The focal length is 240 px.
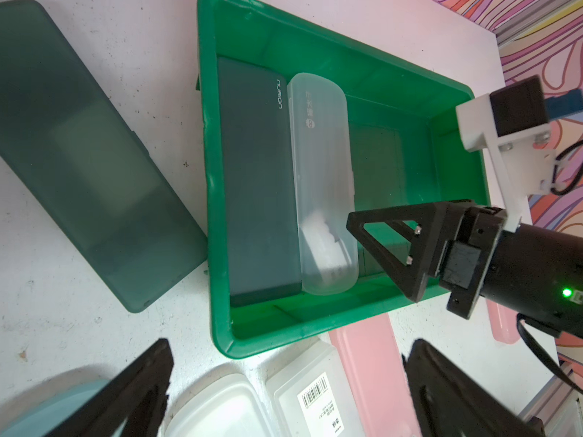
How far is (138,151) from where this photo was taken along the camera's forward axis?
0.569ft

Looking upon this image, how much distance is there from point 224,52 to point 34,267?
21.2 centimetres

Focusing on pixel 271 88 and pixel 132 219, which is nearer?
pixel 132 219

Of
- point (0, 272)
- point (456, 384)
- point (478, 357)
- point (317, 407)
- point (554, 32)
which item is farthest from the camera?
point (554, 32)

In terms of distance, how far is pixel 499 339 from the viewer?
0.411m

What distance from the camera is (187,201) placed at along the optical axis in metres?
0.207

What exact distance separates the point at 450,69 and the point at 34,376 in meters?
0.644

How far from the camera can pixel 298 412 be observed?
0.697 feet

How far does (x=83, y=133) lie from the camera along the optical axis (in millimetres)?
161

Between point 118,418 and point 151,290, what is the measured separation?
11.1cm

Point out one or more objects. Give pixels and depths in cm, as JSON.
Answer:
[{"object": "flat dark green case", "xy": [63, 150], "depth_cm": 15.6}, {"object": "translucent white pencil case", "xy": [320, 182], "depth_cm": 24.9}, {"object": "dark green pencil case", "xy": [256, 182], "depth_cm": 21.0}]

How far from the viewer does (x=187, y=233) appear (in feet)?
0.598

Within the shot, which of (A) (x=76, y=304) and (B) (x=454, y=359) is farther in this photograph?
(B) (x=454, y=359)

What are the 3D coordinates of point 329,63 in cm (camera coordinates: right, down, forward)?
(3.9, -15.2, 25.3)

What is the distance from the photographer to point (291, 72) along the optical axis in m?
0.256

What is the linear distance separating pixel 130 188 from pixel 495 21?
817 mm

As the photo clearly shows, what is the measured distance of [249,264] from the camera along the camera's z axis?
0.200m

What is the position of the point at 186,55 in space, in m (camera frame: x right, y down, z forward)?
(-0.096, -0.140, 0.220)
